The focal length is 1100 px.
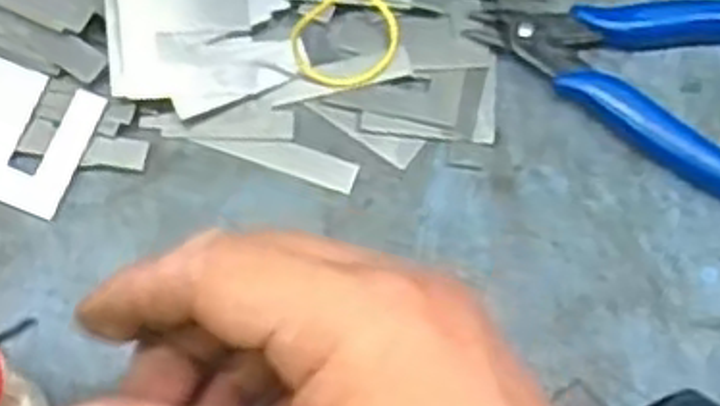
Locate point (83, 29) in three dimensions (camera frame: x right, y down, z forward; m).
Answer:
(-0.091, -0.057, 0.356)

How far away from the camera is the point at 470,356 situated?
0.228 meters

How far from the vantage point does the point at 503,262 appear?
359mm

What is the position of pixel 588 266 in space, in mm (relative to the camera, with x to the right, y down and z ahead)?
(72, 20, 359)

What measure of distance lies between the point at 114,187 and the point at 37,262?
0.115 feet

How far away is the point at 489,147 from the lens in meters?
0.372

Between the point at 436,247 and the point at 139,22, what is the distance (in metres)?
0.122

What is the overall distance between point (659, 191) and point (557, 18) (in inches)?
2.68

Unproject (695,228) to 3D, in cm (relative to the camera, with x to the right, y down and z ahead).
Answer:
(10.6, 0.8, 36.6)

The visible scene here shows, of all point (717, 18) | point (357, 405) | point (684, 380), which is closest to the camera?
point (357, 405)

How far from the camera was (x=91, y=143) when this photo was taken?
0.355 meters

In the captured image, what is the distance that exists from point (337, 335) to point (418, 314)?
1.7cm

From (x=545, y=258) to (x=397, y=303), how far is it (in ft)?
0.462

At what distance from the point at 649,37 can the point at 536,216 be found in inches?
3.02

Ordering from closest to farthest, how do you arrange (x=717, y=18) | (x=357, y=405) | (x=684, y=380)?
1. (x=357, y=405)
2. (x=684, y=380)
3. (x=717, y=18)

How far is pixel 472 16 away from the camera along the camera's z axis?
0.388 meters

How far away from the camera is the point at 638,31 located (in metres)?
0.386

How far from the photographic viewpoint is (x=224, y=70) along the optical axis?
0.367 m

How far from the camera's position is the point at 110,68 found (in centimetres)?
35.5

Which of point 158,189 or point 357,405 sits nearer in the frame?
point 357,405

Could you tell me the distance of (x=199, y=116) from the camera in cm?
36.4

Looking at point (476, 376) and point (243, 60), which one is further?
point (243, 60)
